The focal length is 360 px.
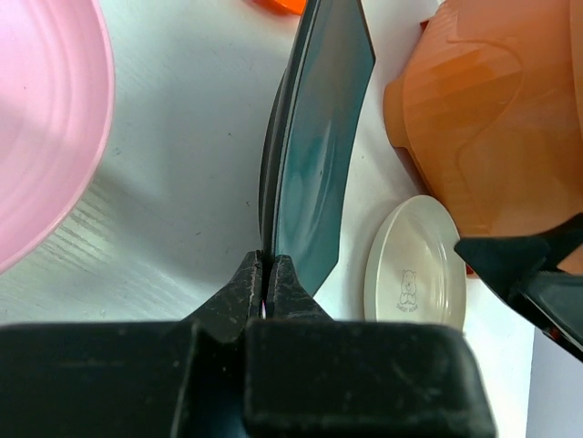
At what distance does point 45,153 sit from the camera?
160mm

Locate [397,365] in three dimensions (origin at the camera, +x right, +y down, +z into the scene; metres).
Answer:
(0.010, 0.013, 0.032)

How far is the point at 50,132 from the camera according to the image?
0.16 metres

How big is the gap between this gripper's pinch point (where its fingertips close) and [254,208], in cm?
10.3

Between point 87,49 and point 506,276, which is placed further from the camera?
point 506,276

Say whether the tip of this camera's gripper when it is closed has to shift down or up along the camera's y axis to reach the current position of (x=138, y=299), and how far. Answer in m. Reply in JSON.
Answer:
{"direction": "down", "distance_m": 0.025}

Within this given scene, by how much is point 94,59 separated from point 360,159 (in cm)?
23.5

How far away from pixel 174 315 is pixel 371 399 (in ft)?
0.63

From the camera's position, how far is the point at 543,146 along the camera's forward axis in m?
0.29

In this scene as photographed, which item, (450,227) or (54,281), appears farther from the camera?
(450,227)

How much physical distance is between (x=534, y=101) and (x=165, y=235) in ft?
0.95

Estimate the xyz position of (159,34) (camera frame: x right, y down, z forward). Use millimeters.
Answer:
(-73, -110, 207)

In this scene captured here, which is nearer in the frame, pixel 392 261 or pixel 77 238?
pixel 77 238

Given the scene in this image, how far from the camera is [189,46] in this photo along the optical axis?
0.721 feet

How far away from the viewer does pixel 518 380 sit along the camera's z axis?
0.65 meters

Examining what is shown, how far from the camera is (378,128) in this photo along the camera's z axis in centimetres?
36.1

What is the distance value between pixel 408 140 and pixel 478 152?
65 millimetres

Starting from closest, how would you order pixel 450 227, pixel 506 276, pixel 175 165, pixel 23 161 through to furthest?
pixel 23 161 → pixel 175 165 → pixel 506 276 → pixel 450 227

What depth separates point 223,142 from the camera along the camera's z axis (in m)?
0.23

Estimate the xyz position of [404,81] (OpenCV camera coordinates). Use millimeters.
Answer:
(119, -141, 356)

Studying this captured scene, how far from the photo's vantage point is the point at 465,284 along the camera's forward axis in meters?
0.44

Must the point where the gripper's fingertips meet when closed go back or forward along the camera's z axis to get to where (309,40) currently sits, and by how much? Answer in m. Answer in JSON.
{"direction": "back", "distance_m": 0.026}

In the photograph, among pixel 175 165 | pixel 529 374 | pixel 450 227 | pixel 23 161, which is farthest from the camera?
pixel 529 374

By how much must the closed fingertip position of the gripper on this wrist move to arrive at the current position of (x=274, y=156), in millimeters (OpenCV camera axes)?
(2, -40, -25)

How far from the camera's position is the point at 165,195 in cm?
20.4

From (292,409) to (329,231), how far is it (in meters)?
0.22

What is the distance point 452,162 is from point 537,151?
7.5 cm
